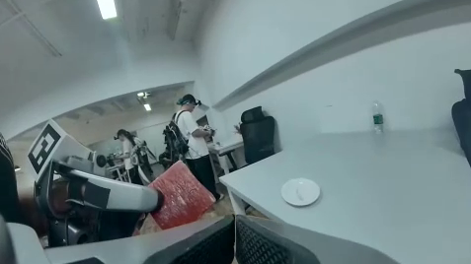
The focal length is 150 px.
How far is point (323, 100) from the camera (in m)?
1.134
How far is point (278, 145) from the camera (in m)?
1.817
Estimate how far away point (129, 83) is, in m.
2.301
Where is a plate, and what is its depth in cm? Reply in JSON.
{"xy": [301, 190], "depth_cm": 47.8}
